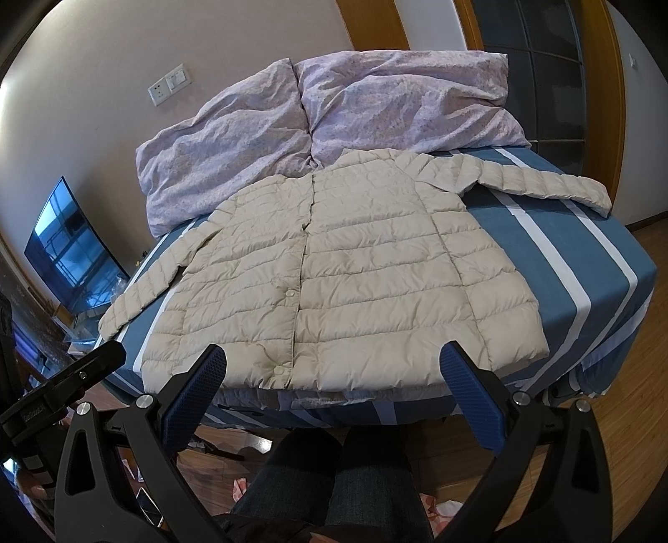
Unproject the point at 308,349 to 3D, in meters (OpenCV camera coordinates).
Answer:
(-0.022, 0.072, 0.233)

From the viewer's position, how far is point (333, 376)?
205mm

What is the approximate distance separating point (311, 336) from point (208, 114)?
66.2 cm

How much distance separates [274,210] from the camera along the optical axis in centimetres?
47.1

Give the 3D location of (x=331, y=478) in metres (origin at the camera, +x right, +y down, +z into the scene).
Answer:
(-0.002, 0.340, 0.328)

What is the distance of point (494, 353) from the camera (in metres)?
0.175

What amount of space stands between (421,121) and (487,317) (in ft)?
1.567

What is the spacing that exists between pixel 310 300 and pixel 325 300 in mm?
16

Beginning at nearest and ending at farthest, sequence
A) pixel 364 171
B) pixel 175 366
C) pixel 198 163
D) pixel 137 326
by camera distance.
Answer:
pixel 175 366, pixel 137 326, pixel 364 171, pixel 198 163

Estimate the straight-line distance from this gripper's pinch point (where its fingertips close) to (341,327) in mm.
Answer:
112

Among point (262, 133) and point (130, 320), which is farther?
point (262, 133)

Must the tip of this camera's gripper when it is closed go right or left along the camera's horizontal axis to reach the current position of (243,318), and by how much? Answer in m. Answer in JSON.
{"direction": "left", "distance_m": 0.099}

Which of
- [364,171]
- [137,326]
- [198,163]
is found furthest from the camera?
[198,163]

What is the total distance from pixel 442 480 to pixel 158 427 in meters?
0.952

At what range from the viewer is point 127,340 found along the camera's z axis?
345 millimetres

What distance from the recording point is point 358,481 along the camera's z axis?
0.284 m

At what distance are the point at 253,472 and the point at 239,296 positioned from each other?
37.98 inches

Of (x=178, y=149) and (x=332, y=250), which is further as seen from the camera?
(x=178, y=149)

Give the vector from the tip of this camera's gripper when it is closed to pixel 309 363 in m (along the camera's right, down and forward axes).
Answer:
(-0.021, 0.045, 0.092)

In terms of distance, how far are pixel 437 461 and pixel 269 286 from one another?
85.0 centimetres

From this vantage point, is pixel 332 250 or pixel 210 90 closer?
pixel 332 250

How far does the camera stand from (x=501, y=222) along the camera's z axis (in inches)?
12.01

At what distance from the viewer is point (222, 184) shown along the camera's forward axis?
630 mm

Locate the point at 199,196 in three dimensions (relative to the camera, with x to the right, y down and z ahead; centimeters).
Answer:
(-38.0, -21.5, 65.1)

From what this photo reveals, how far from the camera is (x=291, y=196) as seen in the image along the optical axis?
0.502 m

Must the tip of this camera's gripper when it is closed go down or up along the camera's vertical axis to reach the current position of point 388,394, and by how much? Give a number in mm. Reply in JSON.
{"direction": "down", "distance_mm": 69}

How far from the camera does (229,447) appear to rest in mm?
894
